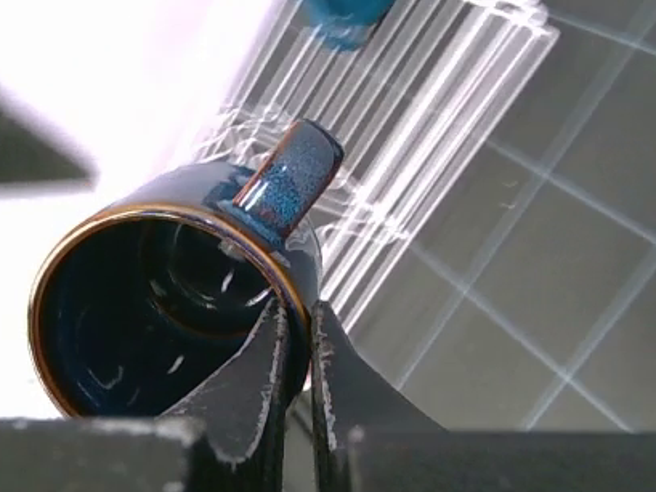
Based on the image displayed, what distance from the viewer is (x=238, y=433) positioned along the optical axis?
7.5cm

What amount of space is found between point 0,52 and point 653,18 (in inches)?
25.03

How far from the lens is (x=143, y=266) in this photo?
0.176 meters

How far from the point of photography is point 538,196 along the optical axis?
47.6cm

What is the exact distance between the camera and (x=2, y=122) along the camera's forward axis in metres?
0.234

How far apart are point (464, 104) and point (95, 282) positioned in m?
0.434

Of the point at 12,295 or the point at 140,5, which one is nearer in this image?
the point at 140,5

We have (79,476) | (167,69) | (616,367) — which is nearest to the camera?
(79,476)

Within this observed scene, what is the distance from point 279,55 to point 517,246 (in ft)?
1.282

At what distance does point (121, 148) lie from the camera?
2.661 feet

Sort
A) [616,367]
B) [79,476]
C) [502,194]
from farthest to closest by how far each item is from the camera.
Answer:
[502,194] > [616,367] > [79,476]

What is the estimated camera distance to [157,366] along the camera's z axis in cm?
17.4

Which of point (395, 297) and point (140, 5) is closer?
point (395, 297)

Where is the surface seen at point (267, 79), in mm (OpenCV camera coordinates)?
(-73, -198, 740)

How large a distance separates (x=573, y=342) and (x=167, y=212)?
37.6cm

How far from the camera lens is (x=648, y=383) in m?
0.399

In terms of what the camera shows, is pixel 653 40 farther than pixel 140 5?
No

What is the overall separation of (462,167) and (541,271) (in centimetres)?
11.5

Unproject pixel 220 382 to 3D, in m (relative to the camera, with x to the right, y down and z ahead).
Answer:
(-0.016, 0.021, 0.095)

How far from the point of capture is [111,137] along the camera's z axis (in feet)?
2.608

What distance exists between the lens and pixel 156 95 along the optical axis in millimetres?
797

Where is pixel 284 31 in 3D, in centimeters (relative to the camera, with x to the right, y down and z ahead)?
(-5.1, -25.3, 73.2)

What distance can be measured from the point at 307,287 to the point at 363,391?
0.174 feet
